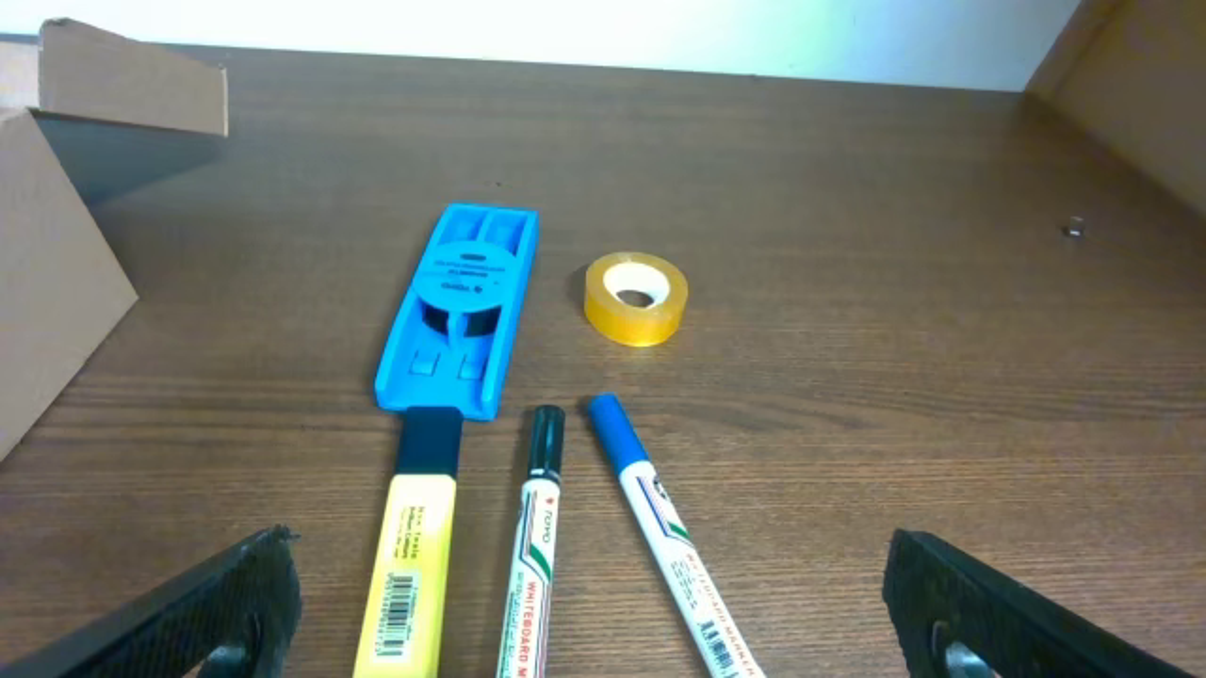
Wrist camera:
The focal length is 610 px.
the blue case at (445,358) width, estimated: 5.5 cm
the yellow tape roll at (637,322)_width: 5.2 cm
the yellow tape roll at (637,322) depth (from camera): 31.0 cm
